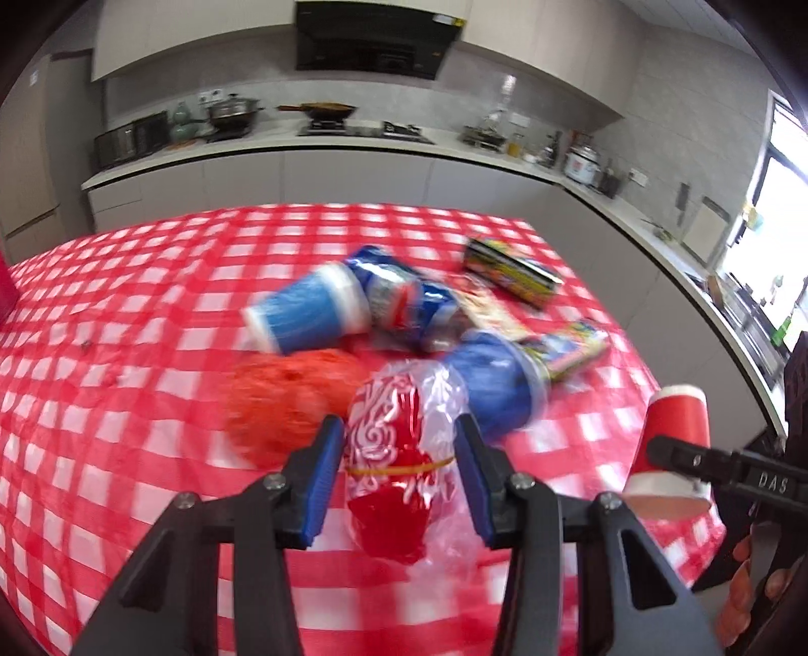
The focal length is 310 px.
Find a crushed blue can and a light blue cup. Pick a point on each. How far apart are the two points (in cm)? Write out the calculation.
Crushed blue can: pixel (419, 311), depth: about 23.8 cm
Light blue cup: pixel (323, 306), depth: about 22.2 cm
Gap in the image plane: about 7.1 cm
Depth gap = 23.8 - 22.2 = 1.6 cm
Straight-line distance = sqrt(gap in the image plane^2 + depth gap^2) = sqrt(7.1^2 + 1.6^2) = 7.3 cm
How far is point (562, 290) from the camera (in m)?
0.400
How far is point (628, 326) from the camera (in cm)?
121.5
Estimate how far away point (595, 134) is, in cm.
159.7
